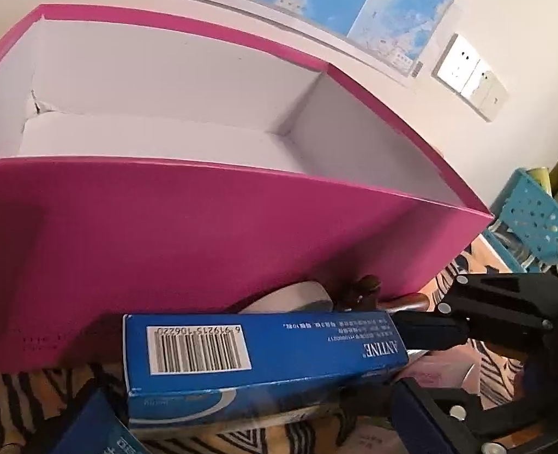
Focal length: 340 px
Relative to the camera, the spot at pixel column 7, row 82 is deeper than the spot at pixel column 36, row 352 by 2.9 cm.
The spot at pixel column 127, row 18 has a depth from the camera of 21.8 cm.
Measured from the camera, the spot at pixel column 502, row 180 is 79.7 cm away.
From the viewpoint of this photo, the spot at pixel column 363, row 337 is 12.3 cm away.
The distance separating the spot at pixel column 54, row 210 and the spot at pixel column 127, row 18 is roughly 24.0 cm.
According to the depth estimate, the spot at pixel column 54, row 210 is 6.4 cm from the camera.
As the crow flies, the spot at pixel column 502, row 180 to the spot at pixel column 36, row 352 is 102.6 cm.
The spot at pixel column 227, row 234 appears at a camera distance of 9.8 cm.
